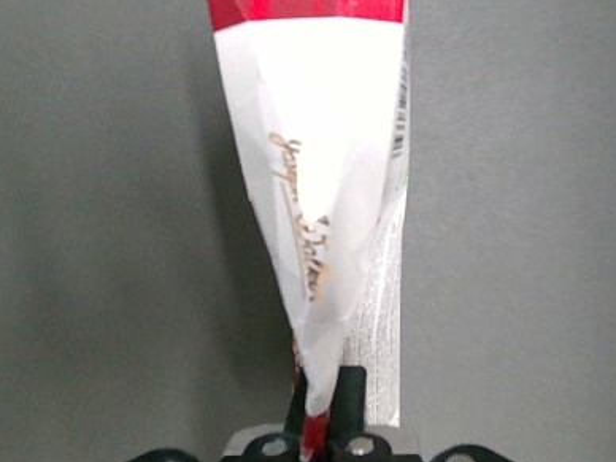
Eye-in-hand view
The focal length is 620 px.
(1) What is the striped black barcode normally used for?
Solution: It is normally scanned to identify a product, such as at a checkout.
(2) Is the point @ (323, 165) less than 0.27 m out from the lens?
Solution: yes
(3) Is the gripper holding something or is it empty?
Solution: The gripper is holding something between its fingers.
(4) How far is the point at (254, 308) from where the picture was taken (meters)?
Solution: 0.286 m or so.
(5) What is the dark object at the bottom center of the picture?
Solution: It is the black gripper with its two fingers.
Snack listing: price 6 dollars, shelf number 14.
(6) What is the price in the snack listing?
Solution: 6 dollars
